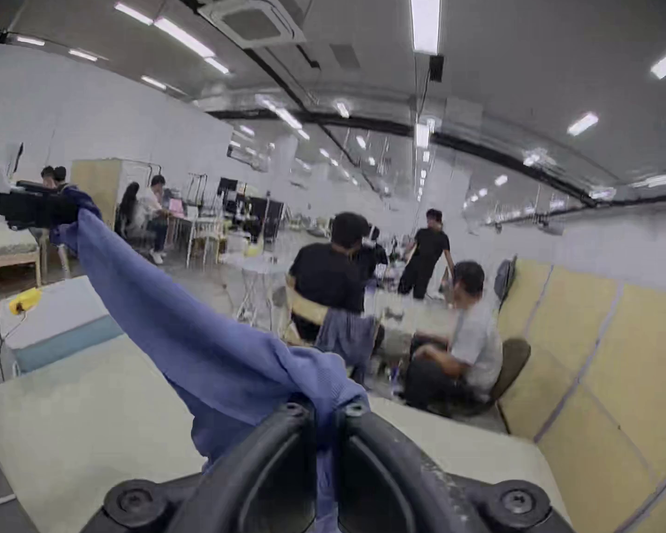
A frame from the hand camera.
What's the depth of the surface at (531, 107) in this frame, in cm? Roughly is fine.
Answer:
Maybe 442 cm.
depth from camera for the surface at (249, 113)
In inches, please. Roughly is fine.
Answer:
Roughly 263 in from the viewpoint.
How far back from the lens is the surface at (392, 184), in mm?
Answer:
7132 mm.
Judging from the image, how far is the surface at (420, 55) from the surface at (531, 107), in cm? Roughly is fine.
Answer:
Straight line: 299 cm.
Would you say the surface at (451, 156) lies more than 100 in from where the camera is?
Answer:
Yes
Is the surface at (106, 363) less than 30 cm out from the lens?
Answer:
No
